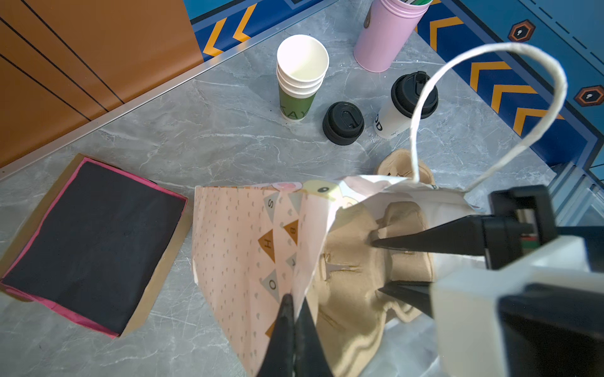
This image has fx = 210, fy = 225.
the black lid at (343, 121) width (real) - 8.6 centimeters
the cup at (303, 58) width (real) - 7.9 centimeters
the black lid at (343, 121) depth value - 45.5 centimeters
